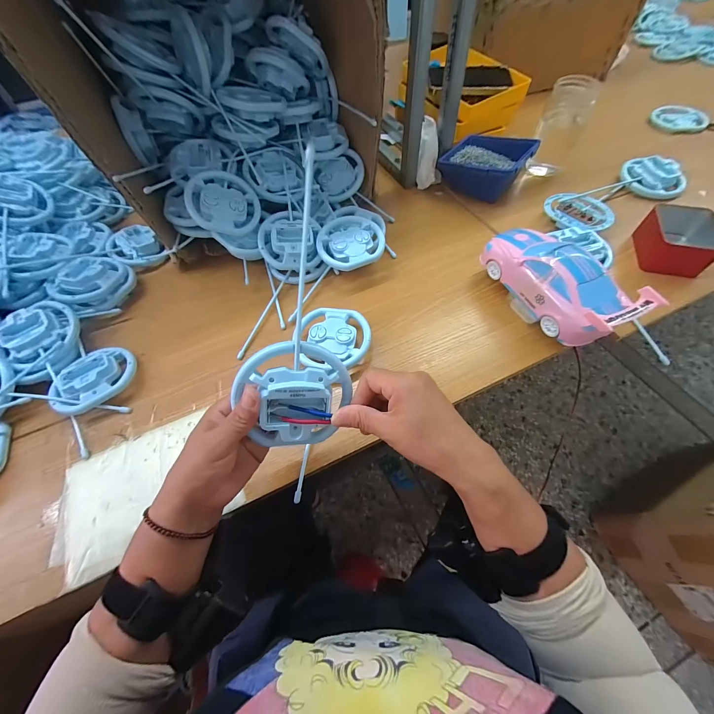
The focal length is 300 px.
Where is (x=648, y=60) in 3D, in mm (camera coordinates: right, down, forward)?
(794, -809, 830)

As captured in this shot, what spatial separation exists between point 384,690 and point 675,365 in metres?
1.441

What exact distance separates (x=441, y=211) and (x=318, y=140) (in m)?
0.255

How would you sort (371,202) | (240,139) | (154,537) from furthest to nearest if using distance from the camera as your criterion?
(371,202) > (240,139) > (154,537)

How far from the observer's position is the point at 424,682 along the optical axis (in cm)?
17.2

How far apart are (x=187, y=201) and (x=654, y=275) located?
27.51 inches

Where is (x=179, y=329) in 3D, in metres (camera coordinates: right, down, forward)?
(-0.283, -0.044, 0.485)

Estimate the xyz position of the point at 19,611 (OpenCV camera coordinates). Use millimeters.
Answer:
(-345, 260, 312)

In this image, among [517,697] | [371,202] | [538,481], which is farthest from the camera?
[538,481]

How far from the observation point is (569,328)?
35.6 centimetres

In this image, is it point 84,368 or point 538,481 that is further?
point 538,481

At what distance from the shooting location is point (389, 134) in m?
0.720

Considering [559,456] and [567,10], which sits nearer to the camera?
[567,10]

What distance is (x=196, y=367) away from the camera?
0.452 metres

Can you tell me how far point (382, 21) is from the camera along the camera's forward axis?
0.393 m

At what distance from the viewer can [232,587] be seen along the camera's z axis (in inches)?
20.07

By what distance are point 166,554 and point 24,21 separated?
0.536 meters

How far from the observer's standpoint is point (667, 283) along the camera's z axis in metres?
0.442

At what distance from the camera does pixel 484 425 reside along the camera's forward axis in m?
1.085

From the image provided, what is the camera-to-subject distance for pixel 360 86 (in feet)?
1.593

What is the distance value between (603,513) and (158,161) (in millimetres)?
1422

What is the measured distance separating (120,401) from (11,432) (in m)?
0.155

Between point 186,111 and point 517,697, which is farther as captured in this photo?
point 186,111
